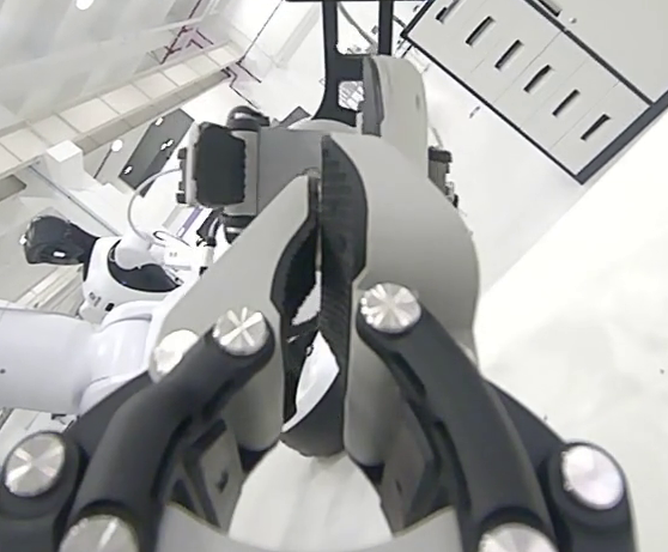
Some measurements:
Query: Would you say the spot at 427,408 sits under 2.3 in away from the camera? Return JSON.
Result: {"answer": false}
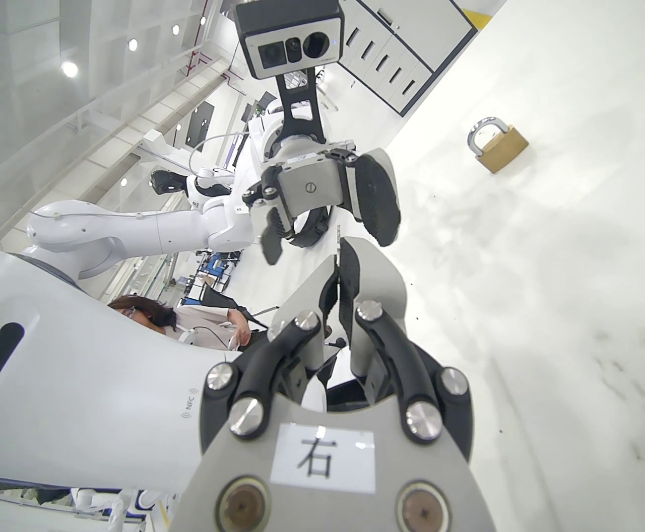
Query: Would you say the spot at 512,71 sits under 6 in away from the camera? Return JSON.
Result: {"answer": false}
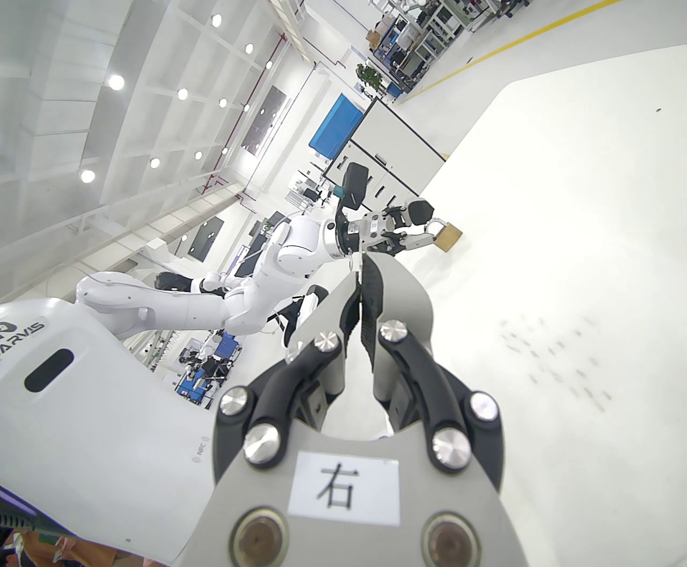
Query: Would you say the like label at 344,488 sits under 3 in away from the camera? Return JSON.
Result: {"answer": true}
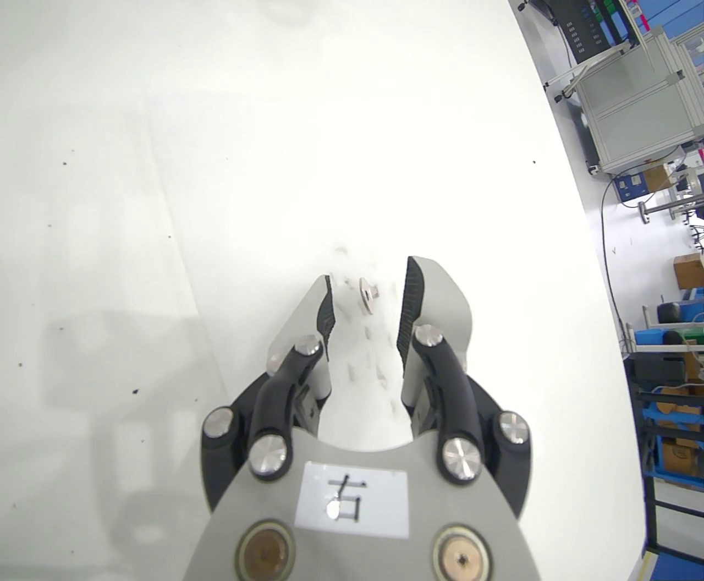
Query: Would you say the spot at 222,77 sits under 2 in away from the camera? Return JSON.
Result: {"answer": false}
